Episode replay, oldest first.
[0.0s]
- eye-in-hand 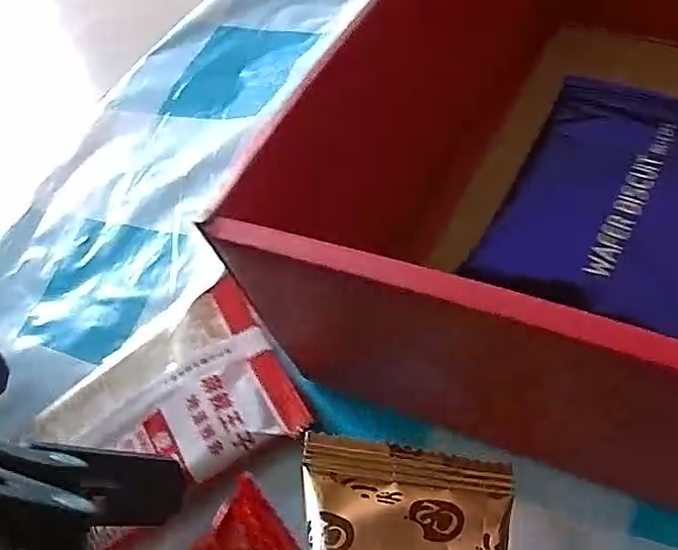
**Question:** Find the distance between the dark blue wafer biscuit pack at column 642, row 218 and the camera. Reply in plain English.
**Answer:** Close to 19.5 centimetres.

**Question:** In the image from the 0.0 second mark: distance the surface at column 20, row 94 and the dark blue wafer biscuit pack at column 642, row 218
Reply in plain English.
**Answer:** Straight line: 91.3 centimetres.

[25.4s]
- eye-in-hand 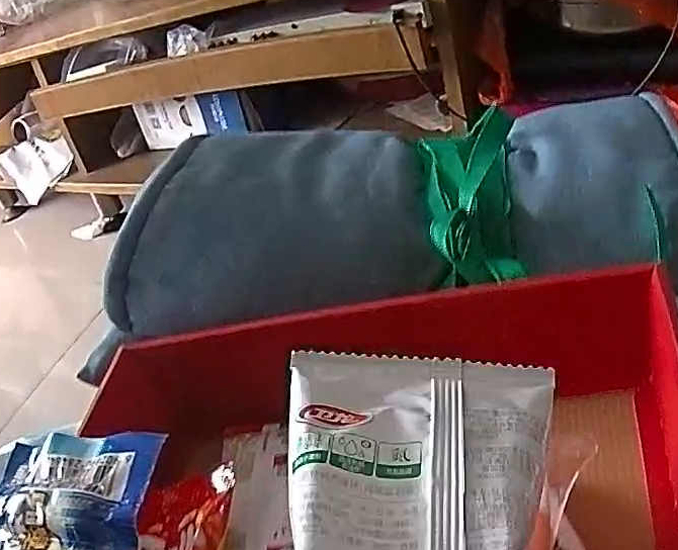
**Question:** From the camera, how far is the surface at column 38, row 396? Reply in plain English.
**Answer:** Estimated at 100.3 centimetres.

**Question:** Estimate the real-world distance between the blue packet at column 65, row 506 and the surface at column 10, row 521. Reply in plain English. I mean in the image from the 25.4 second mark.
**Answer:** It's about 2.3 centimetres.

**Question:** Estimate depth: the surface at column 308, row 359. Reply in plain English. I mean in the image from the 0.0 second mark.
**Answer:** 19.5 centimetres from the camera.

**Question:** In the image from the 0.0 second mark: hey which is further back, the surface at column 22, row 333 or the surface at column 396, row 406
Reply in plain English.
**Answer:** It's the surface at column 22, row 333.

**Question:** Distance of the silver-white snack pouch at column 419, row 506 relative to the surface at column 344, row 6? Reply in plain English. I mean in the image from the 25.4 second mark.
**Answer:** About 84.5 centimetres.

